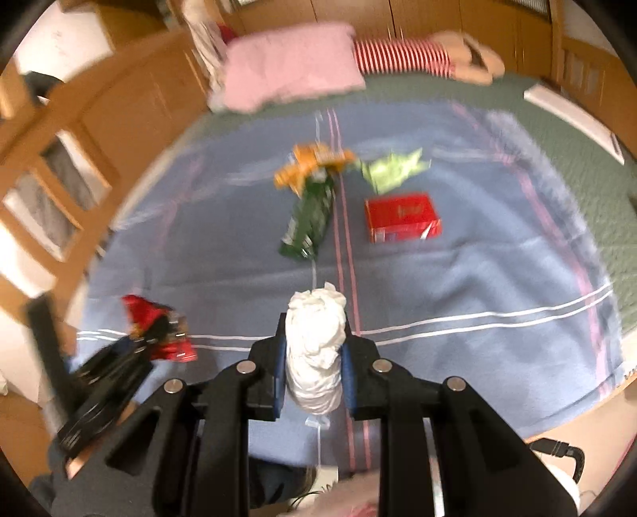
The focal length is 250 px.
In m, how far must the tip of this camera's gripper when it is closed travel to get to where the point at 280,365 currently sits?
0.05

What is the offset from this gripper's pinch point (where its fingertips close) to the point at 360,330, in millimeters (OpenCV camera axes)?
(46, 38, 116)

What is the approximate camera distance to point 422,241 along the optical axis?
0.29 m

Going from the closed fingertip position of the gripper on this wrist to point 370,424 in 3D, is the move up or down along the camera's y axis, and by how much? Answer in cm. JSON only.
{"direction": "down", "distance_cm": 11.9}

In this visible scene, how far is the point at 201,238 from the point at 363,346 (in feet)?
1.21

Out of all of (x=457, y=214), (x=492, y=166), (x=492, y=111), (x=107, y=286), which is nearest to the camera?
(x=457, y=214)

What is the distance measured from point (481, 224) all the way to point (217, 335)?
1.232ft

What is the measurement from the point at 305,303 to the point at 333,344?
0.84 inches

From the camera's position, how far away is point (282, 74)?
660 mm

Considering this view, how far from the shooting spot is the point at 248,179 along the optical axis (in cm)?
44.9

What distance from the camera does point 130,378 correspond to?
0.12 metres

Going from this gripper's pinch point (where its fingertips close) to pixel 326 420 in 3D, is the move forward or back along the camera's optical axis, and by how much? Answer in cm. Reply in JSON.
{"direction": "forward", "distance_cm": 7.0}

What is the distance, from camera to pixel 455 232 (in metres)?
0.28

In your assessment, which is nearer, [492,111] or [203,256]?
[203,256]

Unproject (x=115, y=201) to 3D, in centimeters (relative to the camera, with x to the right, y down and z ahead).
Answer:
(-54.4, -15.8, 49.0)

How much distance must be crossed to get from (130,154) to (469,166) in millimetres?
843

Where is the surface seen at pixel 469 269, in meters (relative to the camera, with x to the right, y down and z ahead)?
(0.181, 0.013, 0.248)

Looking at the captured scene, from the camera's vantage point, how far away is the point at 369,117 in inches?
19.95

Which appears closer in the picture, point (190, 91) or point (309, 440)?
point (309, 440)

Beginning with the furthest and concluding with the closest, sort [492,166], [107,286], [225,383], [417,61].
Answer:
1. [417,61]
2. [107,286]
3. [492,166]
4. [225,383]

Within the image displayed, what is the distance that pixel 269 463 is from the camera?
0.18 m

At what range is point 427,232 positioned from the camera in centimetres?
28.1

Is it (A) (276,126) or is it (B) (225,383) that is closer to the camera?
(B) (225,383)

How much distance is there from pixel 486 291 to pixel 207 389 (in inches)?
11.02

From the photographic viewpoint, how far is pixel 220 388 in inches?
2.54

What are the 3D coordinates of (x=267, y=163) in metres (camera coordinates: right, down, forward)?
(-0.098, -0.194, 0.468)

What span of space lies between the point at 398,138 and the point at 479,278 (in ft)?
1.06
